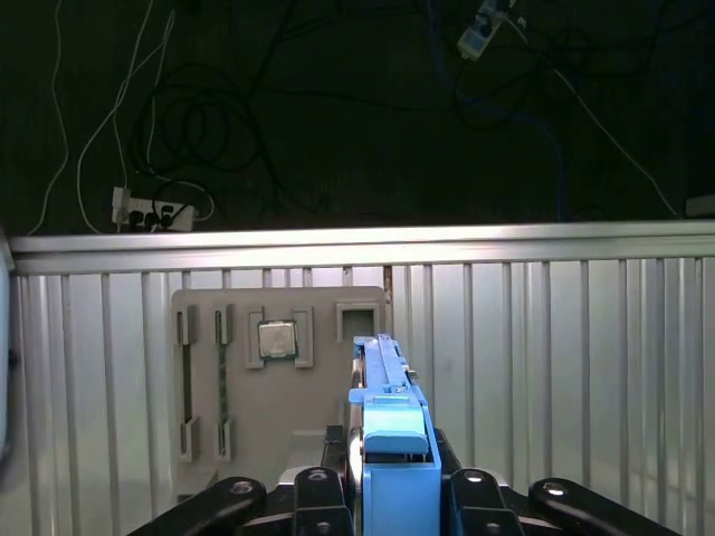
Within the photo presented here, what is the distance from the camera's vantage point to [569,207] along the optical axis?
1.29 metres

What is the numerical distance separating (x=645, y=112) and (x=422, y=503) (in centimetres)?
153.5

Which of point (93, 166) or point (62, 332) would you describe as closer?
point (62, 332)

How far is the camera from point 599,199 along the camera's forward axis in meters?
1.29

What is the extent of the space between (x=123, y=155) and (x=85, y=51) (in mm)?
313

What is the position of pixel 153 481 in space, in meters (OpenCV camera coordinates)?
(-0.205, 0.209, 0.440)

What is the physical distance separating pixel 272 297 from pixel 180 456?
0.558 ft

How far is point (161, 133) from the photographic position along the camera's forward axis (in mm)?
1255

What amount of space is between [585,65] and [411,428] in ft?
4.85

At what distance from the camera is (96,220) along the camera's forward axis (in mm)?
1262

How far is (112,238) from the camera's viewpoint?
1.416 ft

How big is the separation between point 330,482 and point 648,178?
1.51m

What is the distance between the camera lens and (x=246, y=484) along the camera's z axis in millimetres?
104

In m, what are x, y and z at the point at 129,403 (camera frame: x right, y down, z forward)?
(-0.228, 0.130, 0.437)

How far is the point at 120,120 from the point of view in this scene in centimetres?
125.2

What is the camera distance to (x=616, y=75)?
50.36 inches

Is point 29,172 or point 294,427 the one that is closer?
point 294,427

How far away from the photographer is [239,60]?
1250 mm

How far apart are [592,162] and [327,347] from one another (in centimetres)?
119.3

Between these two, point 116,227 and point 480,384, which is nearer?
point 480,384

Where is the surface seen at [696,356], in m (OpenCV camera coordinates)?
(0.350, 0.086, 0.451)
